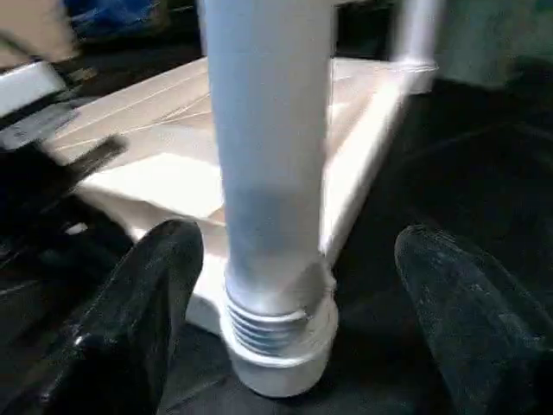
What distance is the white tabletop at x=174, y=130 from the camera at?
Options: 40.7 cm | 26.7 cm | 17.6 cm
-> 40.7 cm
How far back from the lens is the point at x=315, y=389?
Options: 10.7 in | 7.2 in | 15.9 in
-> 7.2 in
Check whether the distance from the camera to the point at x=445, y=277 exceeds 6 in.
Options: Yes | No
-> No
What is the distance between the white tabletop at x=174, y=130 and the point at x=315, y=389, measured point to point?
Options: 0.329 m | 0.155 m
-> 0.329 m
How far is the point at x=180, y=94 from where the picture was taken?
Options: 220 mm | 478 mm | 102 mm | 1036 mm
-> 478 mm
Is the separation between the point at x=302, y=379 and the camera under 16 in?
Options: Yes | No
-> Yes
